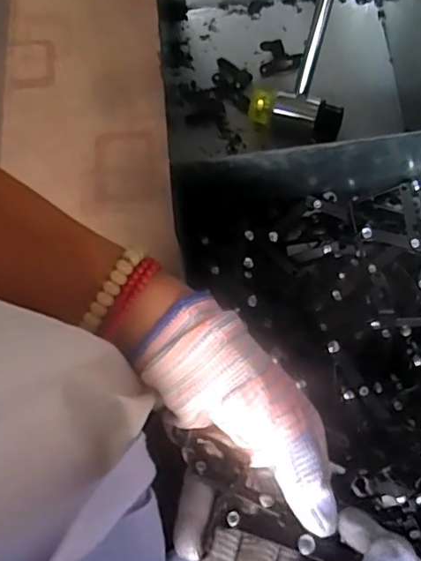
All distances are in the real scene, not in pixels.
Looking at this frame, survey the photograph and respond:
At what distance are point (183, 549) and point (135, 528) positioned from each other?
0.04 meters

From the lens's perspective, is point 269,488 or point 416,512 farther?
point 416,512

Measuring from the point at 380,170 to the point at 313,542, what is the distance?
29.0 cm

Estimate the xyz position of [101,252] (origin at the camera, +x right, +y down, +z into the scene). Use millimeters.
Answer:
(-57, -16, 316)

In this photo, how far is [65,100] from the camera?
1427 mm

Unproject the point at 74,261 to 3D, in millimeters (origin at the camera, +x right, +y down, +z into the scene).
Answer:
(-70, -11, 312)

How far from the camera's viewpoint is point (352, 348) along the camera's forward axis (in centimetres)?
41.9

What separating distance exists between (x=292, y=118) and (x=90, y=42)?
3.671 ft

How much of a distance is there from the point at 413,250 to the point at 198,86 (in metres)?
0.24

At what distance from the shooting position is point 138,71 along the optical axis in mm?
1411

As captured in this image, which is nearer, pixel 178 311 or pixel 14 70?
pixel 178 311

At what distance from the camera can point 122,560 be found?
0.836 ft

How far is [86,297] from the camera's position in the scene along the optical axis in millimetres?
301

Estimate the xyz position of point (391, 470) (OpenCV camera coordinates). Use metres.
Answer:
(0.122, 0.125, 0.399)

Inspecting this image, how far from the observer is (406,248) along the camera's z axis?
44.0 centimetres

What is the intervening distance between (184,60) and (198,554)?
0.41 m

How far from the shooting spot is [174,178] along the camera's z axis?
40.1cm

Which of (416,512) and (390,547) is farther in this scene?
(416,512)

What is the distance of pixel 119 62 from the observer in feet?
4.64

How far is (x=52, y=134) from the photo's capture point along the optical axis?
1422 mm

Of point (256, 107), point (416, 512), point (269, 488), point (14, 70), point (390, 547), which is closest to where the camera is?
point (390, 547)

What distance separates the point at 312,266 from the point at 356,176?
0.08 m

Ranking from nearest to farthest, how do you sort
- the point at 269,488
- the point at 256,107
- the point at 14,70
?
1. the point at 269,488
2. the point at 256,107
3. the point at 14,70
